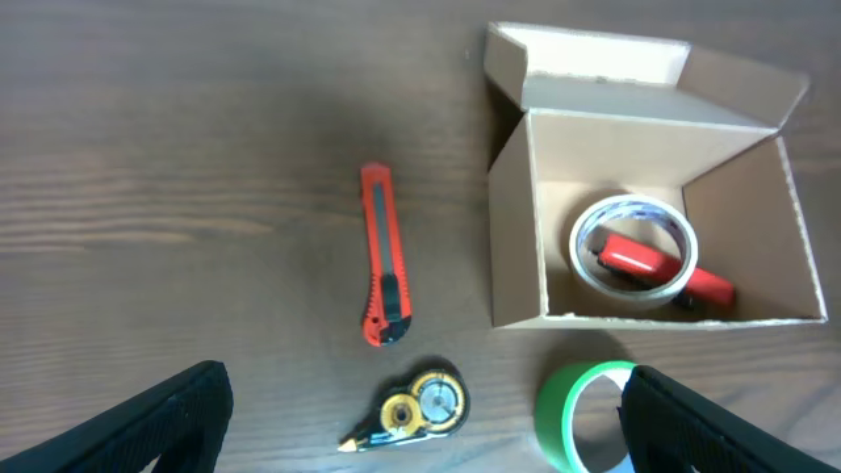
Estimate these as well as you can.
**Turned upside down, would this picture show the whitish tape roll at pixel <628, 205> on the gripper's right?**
no

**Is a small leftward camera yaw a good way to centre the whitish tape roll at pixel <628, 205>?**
no

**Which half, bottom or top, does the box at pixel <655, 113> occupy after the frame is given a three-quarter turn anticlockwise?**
bottom

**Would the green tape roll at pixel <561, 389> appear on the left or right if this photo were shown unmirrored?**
right

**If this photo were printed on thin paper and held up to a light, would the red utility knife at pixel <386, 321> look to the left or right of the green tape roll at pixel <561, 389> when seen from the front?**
left

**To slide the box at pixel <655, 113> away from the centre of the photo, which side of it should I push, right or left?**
left

